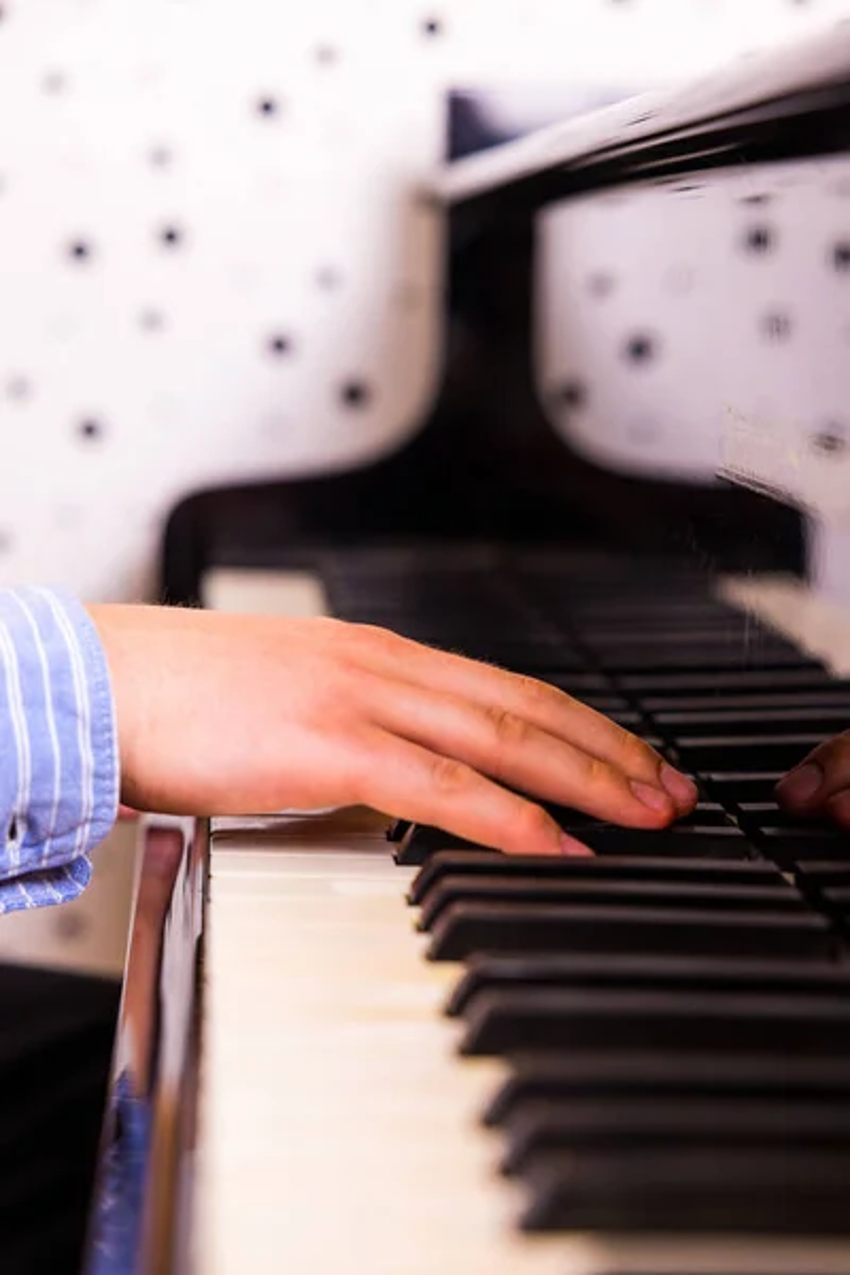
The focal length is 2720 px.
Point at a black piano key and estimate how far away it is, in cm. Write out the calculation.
Position in the image: (623, 933)
Edge pixels: (436, 929), (831, 933)
Apparent size = sqrt((831 - 436)^2 + (933 - 929)^2) = 395 px
Actual size: about 9.3 cm
Depth = focal length * actual size / apparent size = 2720 * 9.3 / 395 = 64.0 cm
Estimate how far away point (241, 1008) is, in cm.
63.0
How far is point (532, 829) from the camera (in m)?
0.689
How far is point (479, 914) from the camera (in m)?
0.649
